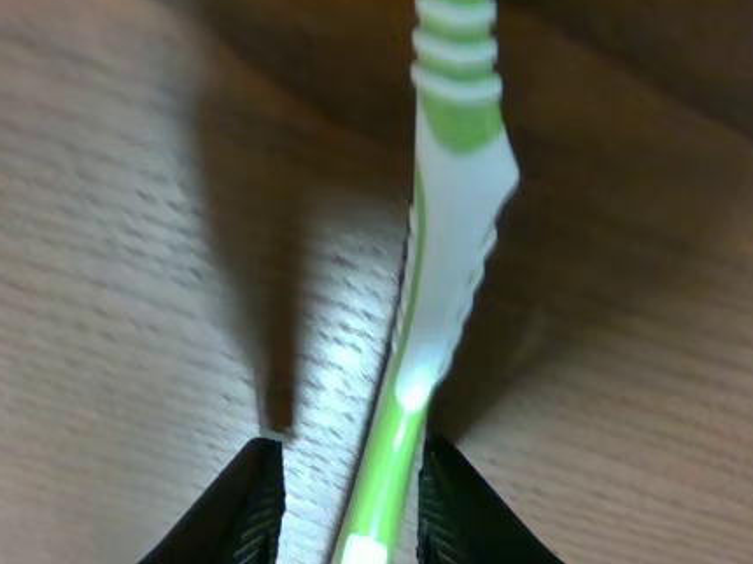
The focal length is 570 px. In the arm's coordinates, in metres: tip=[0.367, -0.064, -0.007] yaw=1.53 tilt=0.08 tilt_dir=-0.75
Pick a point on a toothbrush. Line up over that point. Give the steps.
Toothbrush: pixel (464, 183)
Where the gripper would land: (331, 443)
Error right in the picture ≈ 0.016 m
Error up in the picture ≈ 0.052 m
Picture right, in the arm's axes = (cos(yaw), sin(yaw)) = (cos(1.53), sin(1.53)) = (0.041, 0.999)
Picture up, in the arm's axes = (-sin(yaw), cos(yaw)) = (-0.999, 0.041)
Move = error right × picture right + error up × picture up = 0.016 × (0.041, 0.999) + 0.052 × (-0.999, 0.041) = (-0.051, 0.018) m
Target = tip + move = (0.367, -0.064) + (-0.051, 0.018) = (0.316, -0.046) m
Distance to move = √((-0.051)² + 0.018²) = 0.054 m
Lined up before moving (within 0.02 m)? 0.054 ≥ 0.02, so no
